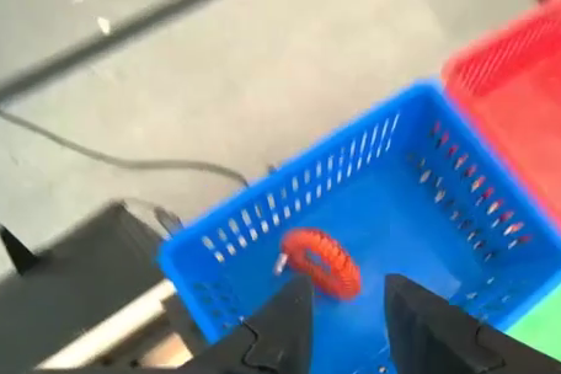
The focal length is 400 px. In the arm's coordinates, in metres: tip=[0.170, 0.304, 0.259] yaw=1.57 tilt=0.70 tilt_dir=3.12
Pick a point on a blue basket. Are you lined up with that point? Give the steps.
Blue basket: pixel (458, 246)
Where the gripper would land if lowered vertically: (332, 332)
Gap right in the picture: about 0.074 m
Gap up in the picture: about 0.047 m
Picture right, in the arm's axes = (cos(yaw), sin(yaw)) = (cos(1.57), sin(1.57)) = (0.001, 1.000)
Picture up, in the arm's axes = (-sin(yaw), cos(yaw)) = (-1.000, 0.001)
Move = gap right * picture right + gap up * picture up = 0.074 * (0.001, 1.000) + 0.047 * (-1.000, 0.001) = (-0.047, 0.074) m
Goal = tip + move = (0.170, 0.304) + (-0.047, 0.074) = (0.123, 0.378) m
Length of the move = sqrt((-0.047)^2 + 0.074^2) = 0.088 m
Lined up (within 0.02 m)? 0.088 >= 0.02, so no
